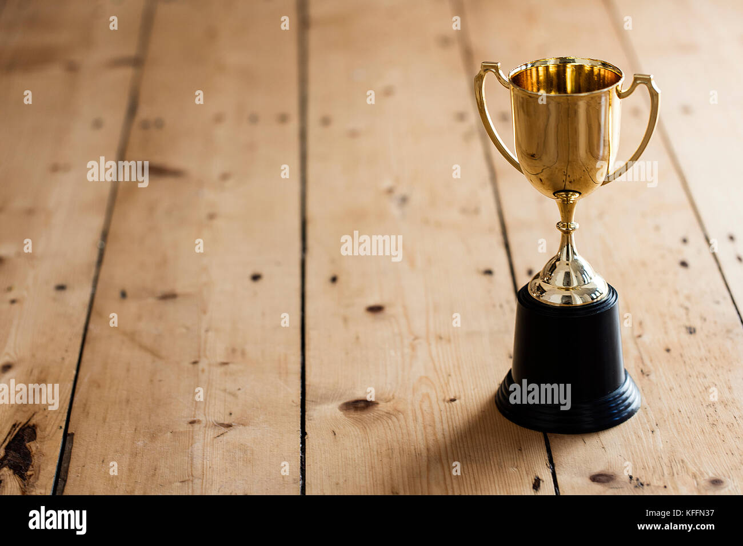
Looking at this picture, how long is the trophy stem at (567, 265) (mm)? 42
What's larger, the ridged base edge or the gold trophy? gold trophy
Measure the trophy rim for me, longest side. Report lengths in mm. 41
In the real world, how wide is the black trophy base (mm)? 48
